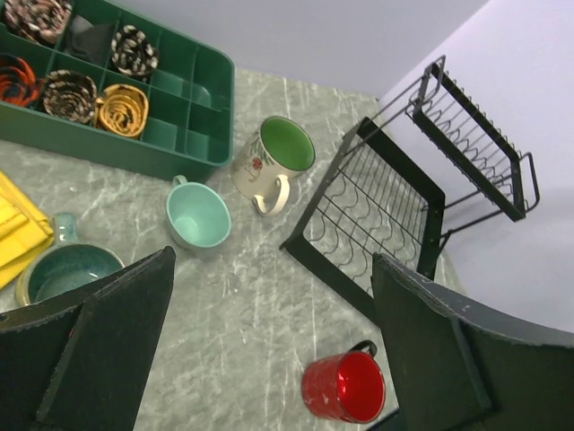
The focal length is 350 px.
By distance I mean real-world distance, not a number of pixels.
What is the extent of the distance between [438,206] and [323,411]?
0.556 m

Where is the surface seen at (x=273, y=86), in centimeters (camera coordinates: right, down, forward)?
(-2.6, -28.7, 76.8)

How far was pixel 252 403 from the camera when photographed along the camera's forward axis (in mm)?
462

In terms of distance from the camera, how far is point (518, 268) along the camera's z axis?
773 mm

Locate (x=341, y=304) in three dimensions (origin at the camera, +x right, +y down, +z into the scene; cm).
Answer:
(9.7, 15.2, 61.3)

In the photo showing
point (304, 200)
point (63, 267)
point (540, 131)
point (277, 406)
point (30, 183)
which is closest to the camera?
point (63, 267)

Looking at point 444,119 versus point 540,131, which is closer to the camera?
point 540,131

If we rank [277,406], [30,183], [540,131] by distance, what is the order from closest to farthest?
[30,183], [277,406], [540,131]

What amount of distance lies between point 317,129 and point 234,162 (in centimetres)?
26.7

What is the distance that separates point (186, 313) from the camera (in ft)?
1.524

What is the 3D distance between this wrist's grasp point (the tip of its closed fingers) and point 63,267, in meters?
0.316

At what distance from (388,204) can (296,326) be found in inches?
14.67

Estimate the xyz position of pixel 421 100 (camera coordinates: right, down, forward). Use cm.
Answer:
(21.4, -18.6, 55.1)

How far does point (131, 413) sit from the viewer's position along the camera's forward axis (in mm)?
110

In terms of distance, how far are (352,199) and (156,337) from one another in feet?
2.047

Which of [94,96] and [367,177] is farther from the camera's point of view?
[367,177]

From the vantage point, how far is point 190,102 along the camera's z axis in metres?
0.530

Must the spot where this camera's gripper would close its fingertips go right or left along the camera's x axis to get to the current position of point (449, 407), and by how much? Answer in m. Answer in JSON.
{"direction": "right", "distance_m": 0.043}

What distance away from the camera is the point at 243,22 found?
2.090 ft

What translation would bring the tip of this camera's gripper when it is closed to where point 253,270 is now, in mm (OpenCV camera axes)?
(-44, 64, 397)

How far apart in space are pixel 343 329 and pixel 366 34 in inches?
24.31

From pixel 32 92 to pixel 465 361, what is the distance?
513mm

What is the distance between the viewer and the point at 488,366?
6.3 centimetres

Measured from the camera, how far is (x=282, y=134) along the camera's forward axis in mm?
585

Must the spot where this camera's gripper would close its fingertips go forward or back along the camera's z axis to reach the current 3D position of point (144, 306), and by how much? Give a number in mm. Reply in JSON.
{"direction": "back", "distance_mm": 30}

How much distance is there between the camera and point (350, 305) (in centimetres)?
62.3
